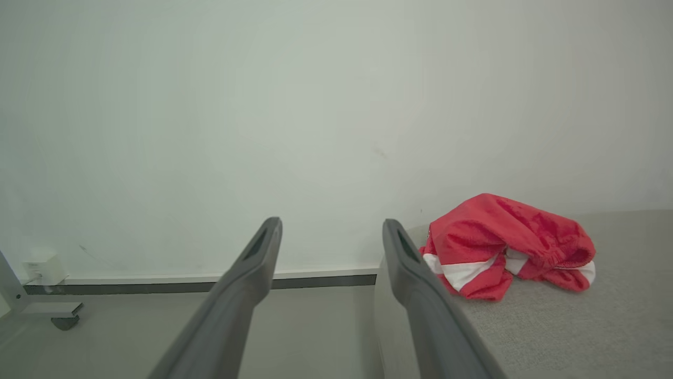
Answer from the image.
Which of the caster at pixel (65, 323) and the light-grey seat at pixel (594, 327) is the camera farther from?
caster
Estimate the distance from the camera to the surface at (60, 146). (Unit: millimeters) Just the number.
624
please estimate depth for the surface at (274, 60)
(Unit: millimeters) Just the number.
562
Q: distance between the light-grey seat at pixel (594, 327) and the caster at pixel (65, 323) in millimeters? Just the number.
1115
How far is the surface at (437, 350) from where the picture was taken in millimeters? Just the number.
60
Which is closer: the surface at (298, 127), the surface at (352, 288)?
surface at (298, 127)
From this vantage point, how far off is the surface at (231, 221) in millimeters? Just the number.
726
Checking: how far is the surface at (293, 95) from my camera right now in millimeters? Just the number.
593
